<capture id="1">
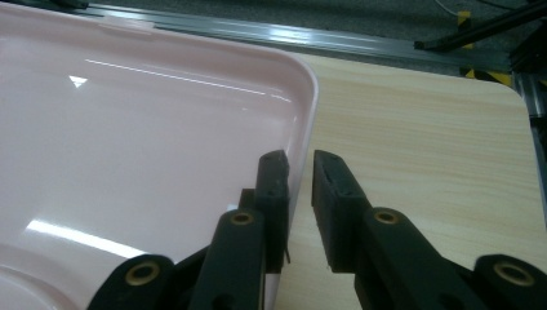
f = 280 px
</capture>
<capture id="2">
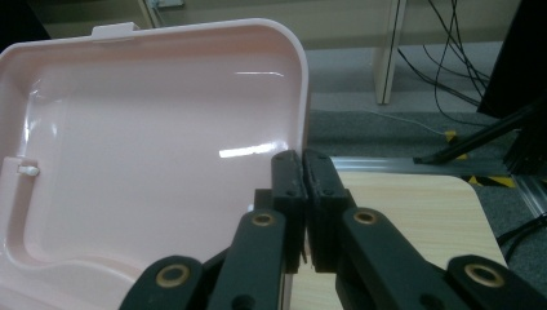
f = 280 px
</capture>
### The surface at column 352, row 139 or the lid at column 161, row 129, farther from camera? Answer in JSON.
{"answer": "surface at column 352, row 139"}

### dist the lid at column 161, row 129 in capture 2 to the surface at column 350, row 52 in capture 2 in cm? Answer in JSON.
{"answer_cm": 201.2}

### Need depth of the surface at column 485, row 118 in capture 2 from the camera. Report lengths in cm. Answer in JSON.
{"answer_cm": 126.1}

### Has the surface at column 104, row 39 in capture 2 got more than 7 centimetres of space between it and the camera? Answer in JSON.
{"answer": true}

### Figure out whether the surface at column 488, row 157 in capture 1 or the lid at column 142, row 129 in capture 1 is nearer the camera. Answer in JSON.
{"answer": "lid at column 142, row 129 in capture 1"}

